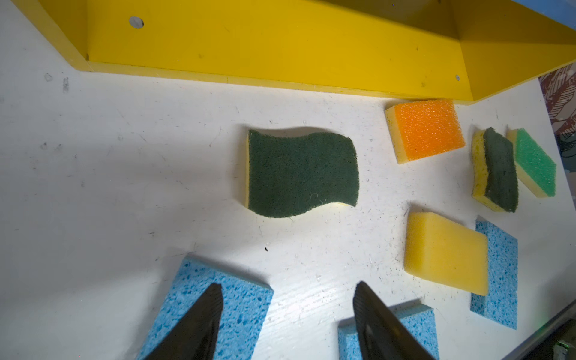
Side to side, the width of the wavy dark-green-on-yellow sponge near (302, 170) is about 2.7 inches.
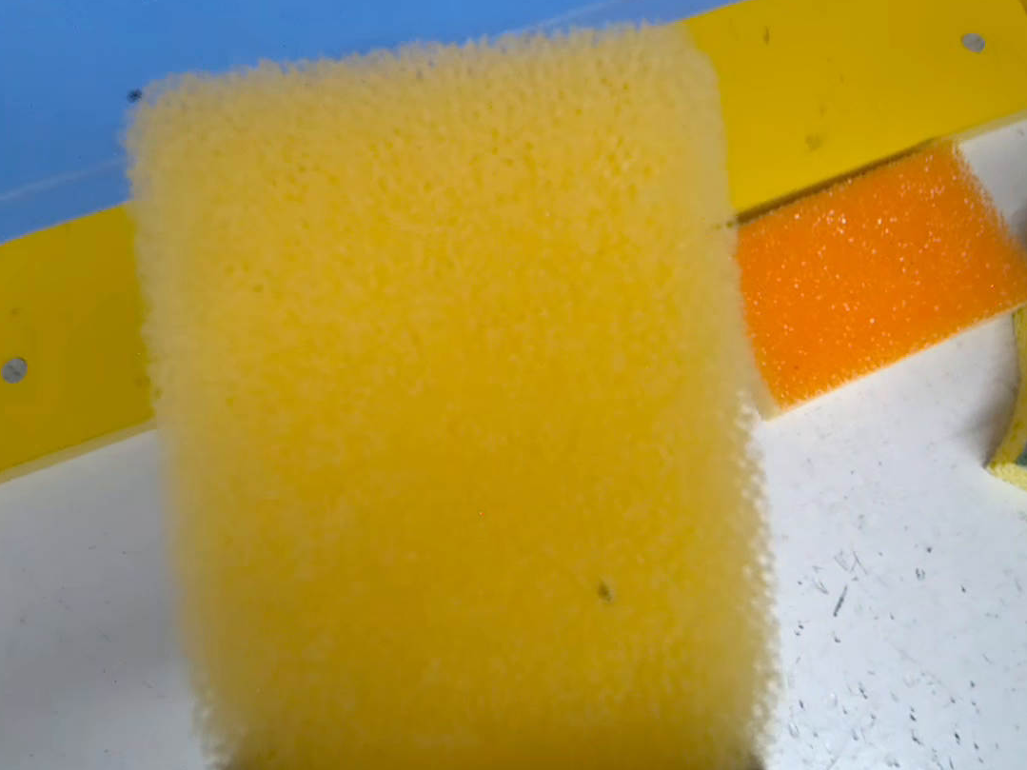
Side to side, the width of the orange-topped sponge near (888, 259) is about 2.7 inches.
